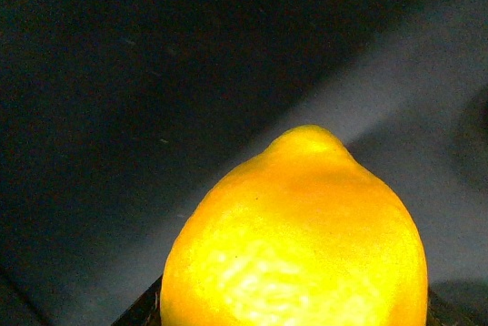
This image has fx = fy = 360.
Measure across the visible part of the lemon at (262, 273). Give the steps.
Actual size ≈ 5.9 cm
Edge pixels: (164, 273), (426, 273)
Size in pixels = 426 − 164 = 262 px
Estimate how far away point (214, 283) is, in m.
0.071
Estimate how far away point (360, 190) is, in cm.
7.7
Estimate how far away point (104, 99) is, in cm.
18.8
